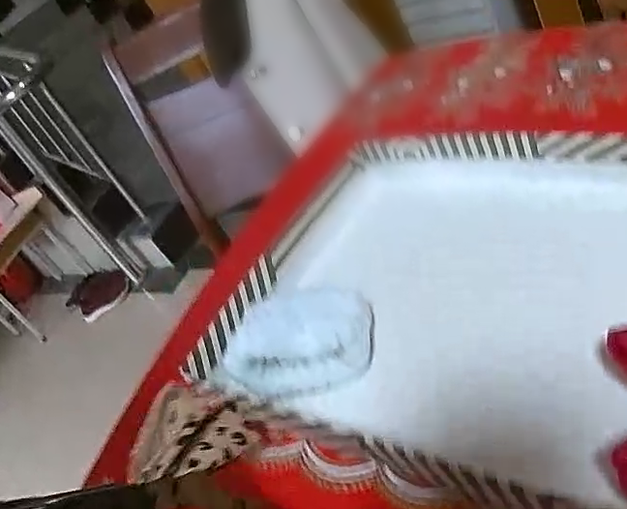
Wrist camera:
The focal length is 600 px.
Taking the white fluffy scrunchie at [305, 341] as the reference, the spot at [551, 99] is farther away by 13.2 cm.
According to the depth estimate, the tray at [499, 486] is 20.5 cm from the camera.
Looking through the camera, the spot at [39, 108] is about 202.6 cm away.
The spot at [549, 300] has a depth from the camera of 29.9 cm.
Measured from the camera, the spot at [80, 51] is 314.3 cm away.
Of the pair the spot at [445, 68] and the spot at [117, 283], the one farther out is the spot at [117, 283].
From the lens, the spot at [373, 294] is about 37.3 cm away.
